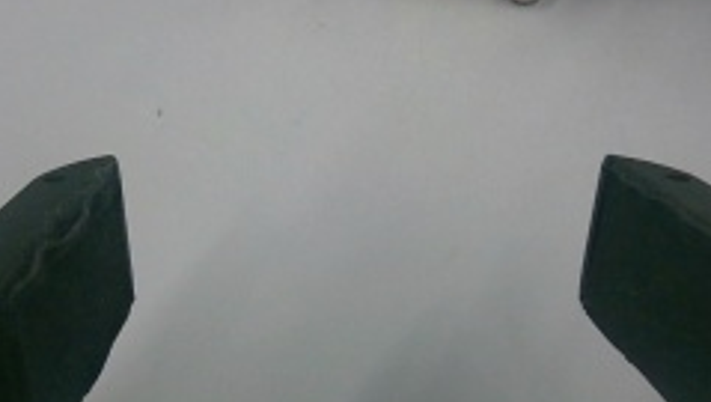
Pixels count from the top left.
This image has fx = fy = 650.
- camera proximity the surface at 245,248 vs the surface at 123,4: the surface at 245,248
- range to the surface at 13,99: 21.8 centimetres
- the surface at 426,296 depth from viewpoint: 15.2 centimetres
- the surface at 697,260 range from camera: 8.3 centimetres
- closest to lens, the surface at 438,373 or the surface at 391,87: the surface at 438,373
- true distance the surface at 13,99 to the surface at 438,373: 17.3 centimetres
